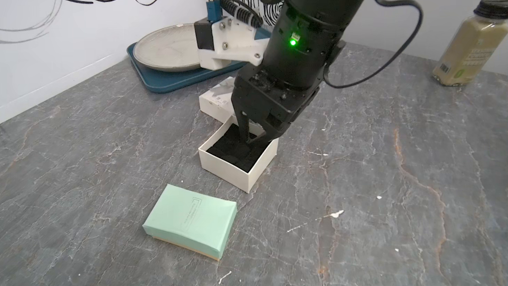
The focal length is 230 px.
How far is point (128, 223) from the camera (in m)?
0.262
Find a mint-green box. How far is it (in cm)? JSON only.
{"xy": [190, 218], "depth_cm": 22.7}
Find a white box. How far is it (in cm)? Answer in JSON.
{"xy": [229, 172], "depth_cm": 27.7}
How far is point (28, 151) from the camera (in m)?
0.349
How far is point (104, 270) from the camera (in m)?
0.230
